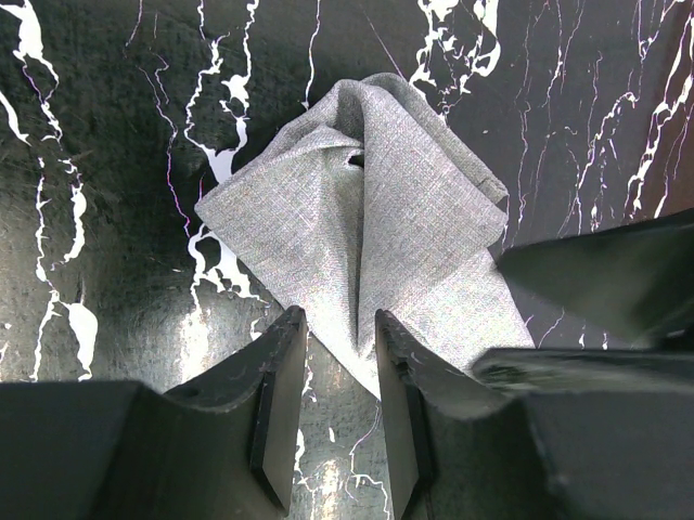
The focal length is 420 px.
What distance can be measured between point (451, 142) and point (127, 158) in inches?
4.93

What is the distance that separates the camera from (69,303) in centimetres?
15.2

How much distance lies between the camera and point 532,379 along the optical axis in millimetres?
118

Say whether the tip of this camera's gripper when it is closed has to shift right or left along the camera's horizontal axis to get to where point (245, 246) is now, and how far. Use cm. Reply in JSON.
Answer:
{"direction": "left", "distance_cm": 3.7}

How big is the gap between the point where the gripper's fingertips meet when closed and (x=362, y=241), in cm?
4.0

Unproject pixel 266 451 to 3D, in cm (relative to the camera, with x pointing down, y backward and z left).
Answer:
(3.1, -6.9, 1.4)

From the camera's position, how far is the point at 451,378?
0.279 feet

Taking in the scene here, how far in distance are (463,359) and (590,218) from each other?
0.501ft

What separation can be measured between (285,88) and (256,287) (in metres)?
0.085

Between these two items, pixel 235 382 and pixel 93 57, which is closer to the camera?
pixel 235 382

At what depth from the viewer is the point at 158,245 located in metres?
0.163

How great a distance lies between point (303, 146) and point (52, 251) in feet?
0.311

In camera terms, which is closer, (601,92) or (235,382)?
(235,382)

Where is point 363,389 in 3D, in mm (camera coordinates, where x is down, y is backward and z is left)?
(69, -232, -8)

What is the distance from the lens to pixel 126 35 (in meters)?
0.141

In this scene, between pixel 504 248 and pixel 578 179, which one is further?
pixel 578 179

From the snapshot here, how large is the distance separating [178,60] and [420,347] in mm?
131

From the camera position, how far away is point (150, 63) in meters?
0.147

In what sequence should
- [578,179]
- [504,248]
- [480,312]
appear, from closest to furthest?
[480,312], [504,248], [578,179]

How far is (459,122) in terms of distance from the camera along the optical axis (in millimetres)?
221

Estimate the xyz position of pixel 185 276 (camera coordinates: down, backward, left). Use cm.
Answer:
(0.5, -17.1, 6.6)

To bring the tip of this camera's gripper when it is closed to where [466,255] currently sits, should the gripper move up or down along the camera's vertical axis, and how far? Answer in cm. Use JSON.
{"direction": "up", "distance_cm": 2.3}

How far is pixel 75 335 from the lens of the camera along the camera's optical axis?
0.155 metres

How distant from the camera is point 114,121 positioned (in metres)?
0.145

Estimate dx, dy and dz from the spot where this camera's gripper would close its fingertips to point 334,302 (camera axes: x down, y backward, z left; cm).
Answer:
(-0.2, -3.5, 0.4)

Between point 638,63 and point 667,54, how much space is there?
0.036 m

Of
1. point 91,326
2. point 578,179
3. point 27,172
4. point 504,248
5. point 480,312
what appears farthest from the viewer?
point 578,179
